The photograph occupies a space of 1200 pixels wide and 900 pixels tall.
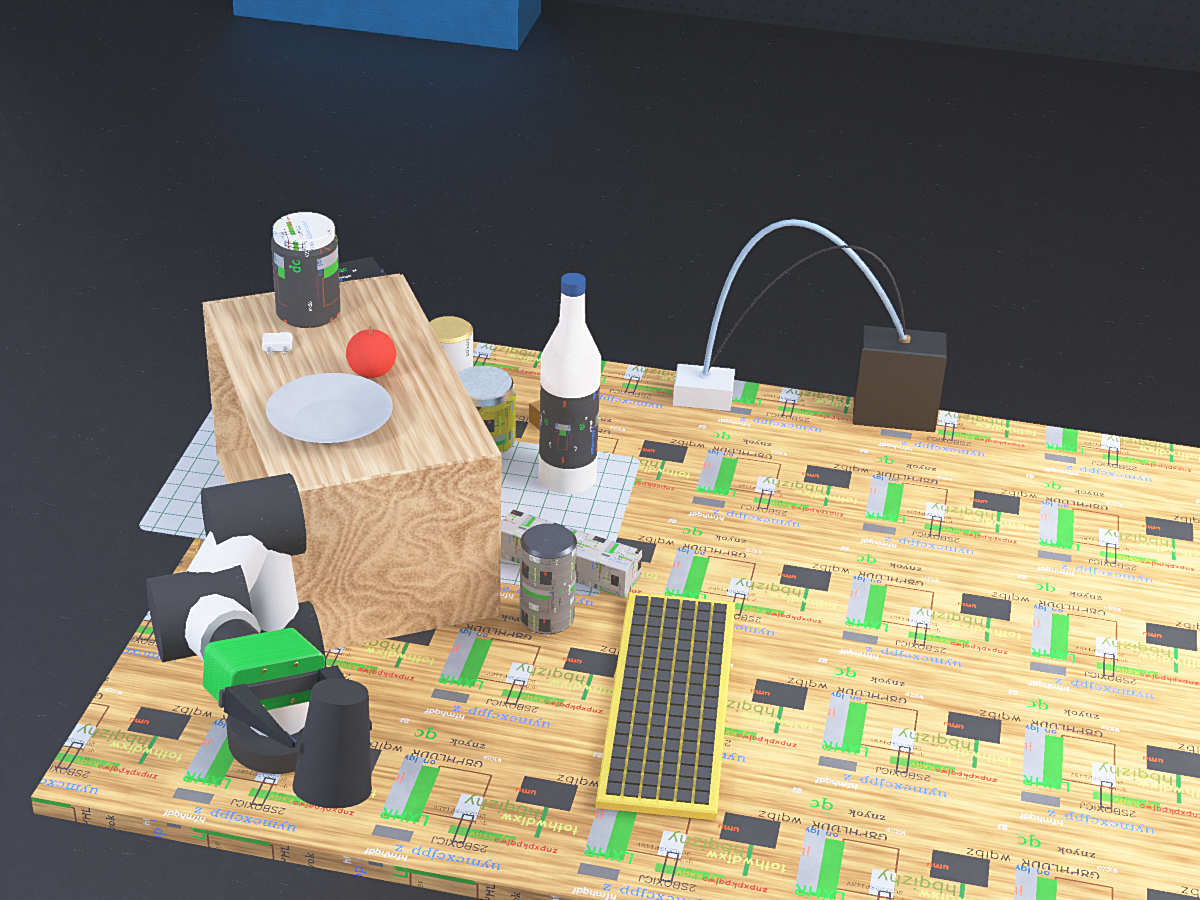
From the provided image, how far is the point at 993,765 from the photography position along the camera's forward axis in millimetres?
2263

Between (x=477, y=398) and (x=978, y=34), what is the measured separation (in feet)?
10.838

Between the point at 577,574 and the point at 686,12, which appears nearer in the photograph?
the point at 577,574

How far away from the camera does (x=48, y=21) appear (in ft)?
18.034

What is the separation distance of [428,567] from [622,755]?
32.8 cm

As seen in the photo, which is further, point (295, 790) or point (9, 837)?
point (9, 837)

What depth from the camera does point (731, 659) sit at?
2395mm

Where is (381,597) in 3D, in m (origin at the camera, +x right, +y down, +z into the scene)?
(-0.254, 0.171, 2.366)

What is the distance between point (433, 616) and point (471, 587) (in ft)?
0.188

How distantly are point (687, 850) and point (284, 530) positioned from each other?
54.0cm

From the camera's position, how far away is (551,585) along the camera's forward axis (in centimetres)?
237.3

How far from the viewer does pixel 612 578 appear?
8.106 feet

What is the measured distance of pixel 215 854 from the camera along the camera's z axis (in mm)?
3034

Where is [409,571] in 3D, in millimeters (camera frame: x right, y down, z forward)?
(-221, 141, 2358)

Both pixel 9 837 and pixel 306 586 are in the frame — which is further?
pixel 9 837

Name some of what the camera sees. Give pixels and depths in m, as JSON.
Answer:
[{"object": "cup", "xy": [335, 746], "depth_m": 1.858}, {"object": "keyboard", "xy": [668, 708], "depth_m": 2.301}]

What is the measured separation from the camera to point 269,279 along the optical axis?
4.417 m

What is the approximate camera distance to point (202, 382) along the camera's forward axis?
407.7cm
